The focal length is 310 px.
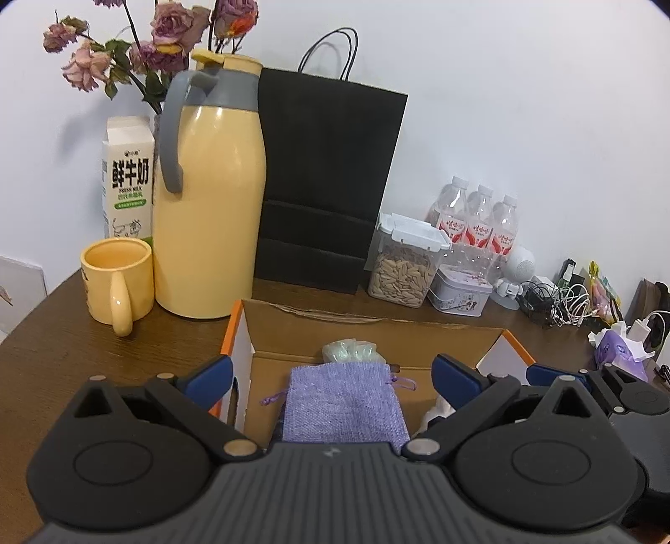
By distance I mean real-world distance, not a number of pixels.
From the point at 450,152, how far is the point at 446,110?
0.083 meters

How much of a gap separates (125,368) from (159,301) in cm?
11.8

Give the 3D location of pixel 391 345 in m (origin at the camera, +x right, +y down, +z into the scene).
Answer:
(0.066, 0.074, 0.344)

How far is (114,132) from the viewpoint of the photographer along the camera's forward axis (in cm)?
32.1

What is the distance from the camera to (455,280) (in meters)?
0.507

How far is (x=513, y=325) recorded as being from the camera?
54.1cm

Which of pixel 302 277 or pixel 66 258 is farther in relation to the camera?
pixel 66 258

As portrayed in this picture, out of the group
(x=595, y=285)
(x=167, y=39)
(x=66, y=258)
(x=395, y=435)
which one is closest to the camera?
(x=395, y=435)

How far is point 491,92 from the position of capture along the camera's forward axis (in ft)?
1.560

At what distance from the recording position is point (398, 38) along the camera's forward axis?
430 millimetres

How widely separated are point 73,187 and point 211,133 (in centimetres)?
50.8

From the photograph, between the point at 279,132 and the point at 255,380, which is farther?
the point at 279,132

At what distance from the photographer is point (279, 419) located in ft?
0.847

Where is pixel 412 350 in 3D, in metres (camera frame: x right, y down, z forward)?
(0.092, 0.081, 0.350)

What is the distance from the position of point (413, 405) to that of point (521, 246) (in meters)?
0.520

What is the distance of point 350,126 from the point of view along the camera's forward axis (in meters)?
0.407

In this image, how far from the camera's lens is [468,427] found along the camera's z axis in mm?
66

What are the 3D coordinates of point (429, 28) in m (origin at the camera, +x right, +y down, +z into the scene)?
(0.179, -0.466, 0.418)

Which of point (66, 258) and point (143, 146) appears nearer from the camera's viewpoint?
point (143, 146)

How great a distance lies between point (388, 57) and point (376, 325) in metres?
0.464

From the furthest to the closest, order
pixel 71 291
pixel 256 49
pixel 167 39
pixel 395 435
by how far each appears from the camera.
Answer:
pixel 256 49 > pixel 71 291 > pixel 167 39 > pixel 395 435

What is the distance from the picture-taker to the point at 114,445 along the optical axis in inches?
1.94

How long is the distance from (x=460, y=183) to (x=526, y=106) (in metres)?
0.250
